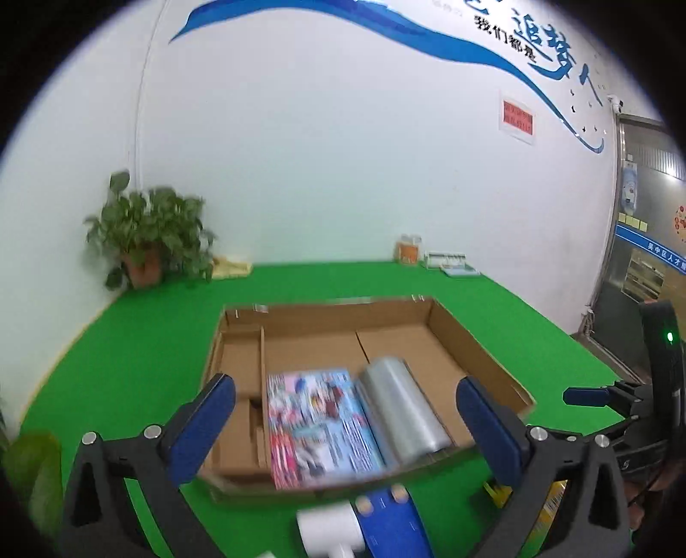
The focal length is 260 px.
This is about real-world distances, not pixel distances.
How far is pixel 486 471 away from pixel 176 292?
0.856m

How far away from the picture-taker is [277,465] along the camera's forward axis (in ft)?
0.783

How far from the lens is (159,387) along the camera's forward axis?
358 millimetres

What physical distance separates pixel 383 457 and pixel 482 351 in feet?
0.831

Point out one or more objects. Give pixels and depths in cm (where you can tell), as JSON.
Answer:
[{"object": "white cylinder", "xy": [328, 526]}, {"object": "picture book", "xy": [317, 425], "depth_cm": 29.5}, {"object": "cardboard box", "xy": [467, 344], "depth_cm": 43.6}, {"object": "green mat", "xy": [142, 339], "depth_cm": 46.8}]

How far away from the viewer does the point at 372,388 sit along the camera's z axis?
1.045 feet

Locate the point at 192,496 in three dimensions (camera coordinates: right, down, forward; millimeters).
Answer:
(-181, 240, 207)

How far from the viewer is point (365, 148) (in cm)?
82.2

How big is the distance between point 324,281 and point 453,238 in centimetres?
61.2

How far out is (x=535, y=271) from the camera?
1.237 metres

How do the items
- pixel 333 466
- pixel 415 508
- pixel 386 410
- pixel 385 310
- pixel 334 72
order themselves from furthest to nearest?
pixel 334 72, pixel 385 310, pixel 386 410, pixel 333 466, pixel 415 508

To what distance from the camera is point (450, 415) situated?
1.146 ft

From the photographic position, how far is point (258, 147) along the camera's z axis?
0.752 m

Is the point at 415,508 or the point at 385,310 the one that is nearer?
the point at 415,508

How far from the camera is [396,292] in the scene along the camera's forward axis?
75.3cm

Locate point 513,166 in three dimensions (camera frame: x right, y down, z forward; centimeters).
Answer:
(79.0, -60.5, 93.2)

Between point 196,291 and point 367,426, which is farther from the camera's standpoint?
point 196,291

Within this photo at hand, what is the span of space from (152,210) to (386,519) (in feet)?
2.851
